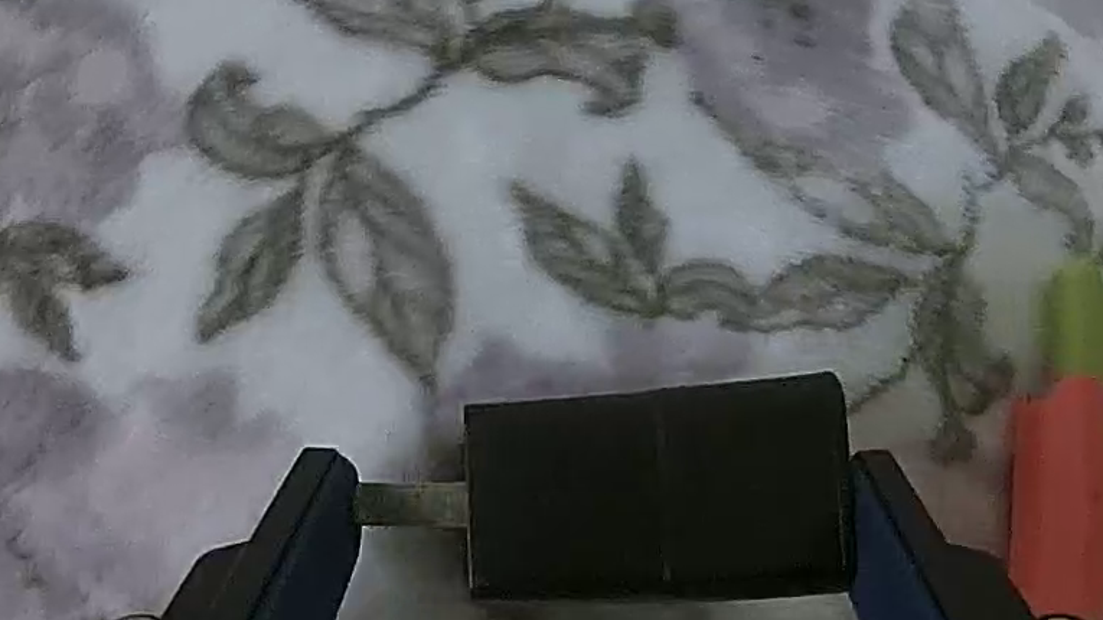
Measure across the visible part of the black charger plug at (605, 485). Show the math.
Real size ≈ 2.7 cm
Opposite edges: (597, 395), (616, 601)
Apparent size = sqrt((616 - 597)^2 + (601 - 395)^2) = 207 px
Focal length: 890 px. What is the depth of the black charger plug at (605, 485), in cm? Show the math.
Depth = focal length * real size / apparent size = 890 * 2.7 / 207 = 11.6 cm
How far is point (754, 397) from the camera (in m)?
0.114
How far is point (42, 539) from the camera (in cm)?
11.4
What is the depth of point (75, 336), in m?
0.127
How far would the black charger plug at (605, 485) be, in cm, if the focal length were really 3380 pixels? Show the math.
Depth = focal length * real size / apparent size = 3380 * 2.7 / 207 = 44.1 cm
